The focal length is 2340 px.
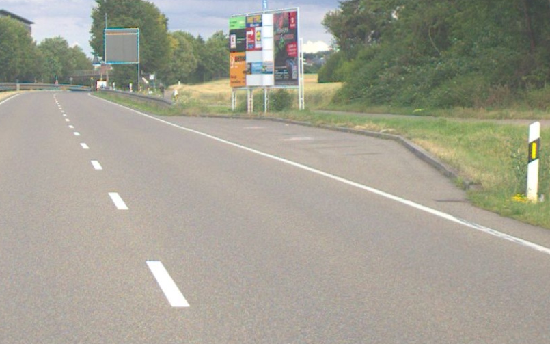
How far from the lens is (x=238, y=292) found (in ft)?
55.8

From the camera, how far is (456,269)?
19.1 m

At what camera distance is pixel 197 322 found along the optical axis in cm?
1498

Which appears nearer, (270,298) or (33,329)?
(33,329)

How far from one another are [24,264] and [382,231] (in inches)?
212

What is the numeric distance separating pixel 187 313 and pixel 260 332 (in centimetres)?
119

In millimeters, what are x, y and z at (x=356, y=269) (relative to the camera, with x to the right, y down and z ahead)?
(669, 785, 19260)

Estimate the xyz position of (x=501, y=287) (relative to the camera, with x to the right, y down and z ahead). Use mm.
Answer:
(1681, 850, 17625)

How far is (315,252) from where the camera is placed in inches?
826

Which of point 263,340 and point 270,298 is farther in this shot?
point 270,298

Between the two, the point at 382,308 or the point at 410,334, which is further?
the point at 382,308

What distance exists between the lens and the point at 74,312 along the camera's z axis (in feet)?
50.7

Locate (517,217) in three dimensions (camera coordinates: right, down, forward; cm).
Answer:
(268, 50, 2616)

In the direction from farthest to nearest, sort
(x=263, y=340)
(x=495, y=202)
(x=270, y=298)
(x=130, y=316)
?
(x=495, y=202) > (x=270, y=298) > (x=130, y=316) > (x=263, y=340)

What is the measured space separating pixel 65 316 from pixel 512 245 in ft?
24.2

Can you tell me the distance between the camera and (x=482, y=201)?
2912 centimetres

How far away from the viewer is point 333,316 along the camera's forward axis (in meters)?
15.4

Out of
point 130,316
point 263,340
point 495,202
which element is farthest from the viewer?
point 495,202

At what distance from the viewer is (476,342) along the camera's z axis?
13.9 m

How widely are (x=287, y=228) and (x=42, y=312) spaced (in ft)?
29.3

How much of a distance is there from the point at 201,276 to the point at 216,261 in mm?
1494

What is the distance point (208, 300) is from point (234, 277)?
6.82 ft

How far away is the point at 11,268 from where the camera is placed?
1877 cm
